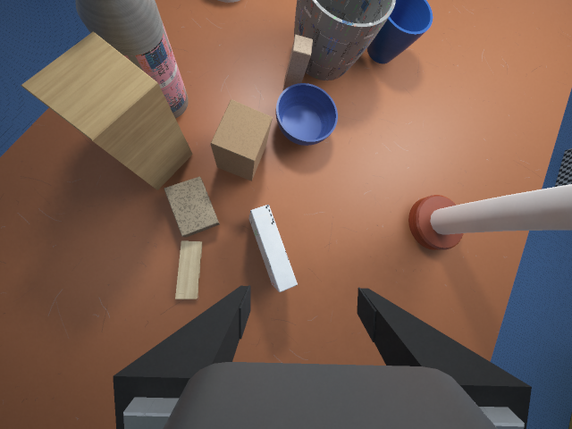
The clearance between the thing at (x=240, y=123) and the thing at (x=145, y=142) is 4 cm.
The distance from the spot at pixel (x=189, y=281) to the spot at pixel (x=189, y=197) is 11 cm.
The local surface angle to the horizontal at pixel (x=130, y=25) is 62 deg.
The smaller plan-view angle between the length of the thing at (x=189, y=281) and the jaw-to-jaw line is 89 deg.
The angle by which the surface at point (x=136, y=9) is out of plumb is 28 deg.
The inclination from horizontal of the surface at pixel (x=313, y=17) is 88 deg.
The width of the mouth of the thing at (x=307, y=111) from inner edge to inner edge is 9 cm.
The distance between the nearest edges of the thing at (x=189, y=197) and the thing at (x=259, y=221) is 4 cm.
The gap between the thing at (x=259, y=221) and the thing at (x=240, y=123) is 5 cm.
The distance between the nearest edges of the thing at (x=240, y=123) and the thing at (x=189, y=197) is 3 cm.
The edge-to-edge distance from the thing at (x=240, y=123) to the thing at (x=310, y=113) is 2 cm.
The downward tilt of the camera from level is 76 deg.
